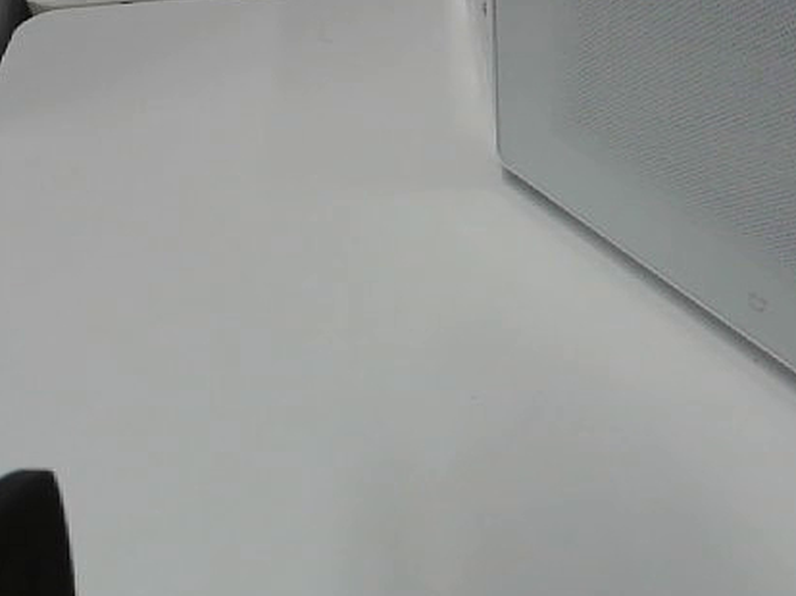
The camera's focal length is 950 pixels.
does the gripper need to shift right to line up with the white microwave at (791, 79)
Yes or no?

yes

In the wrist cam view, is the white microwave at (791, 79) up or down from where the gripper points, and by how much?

up: 2.1 centimetres

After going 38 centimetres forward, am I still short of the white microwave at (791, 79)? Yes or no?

no

